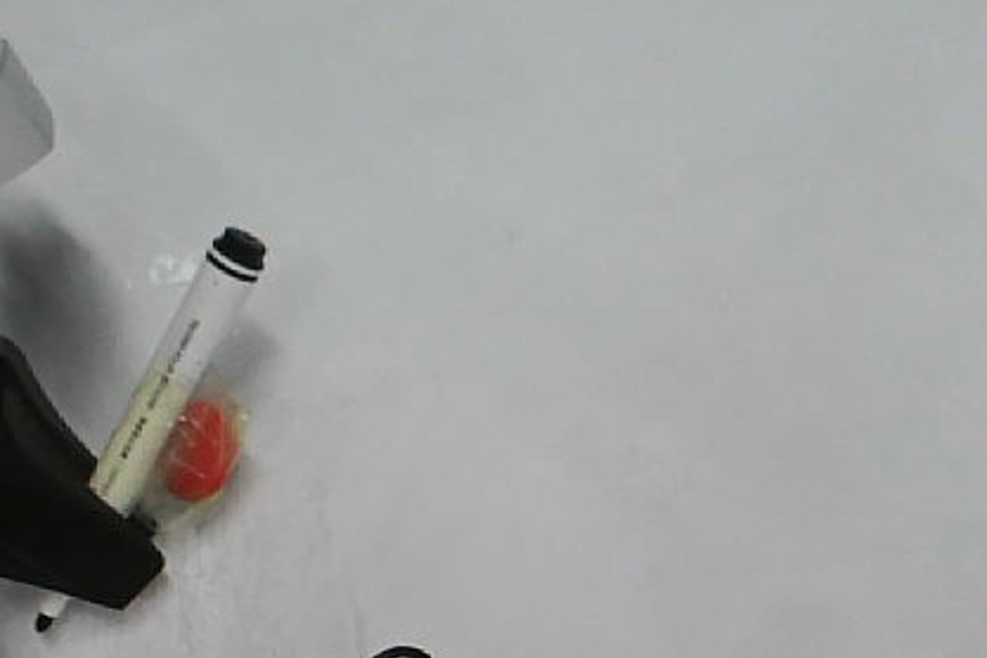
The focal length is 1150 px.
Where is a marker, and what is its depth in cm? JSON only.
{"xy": [228, 271], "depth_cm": 32.1}
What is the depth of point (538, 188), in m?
0.330
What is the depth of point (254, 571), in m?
0.341
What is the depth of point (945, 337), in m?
0.283
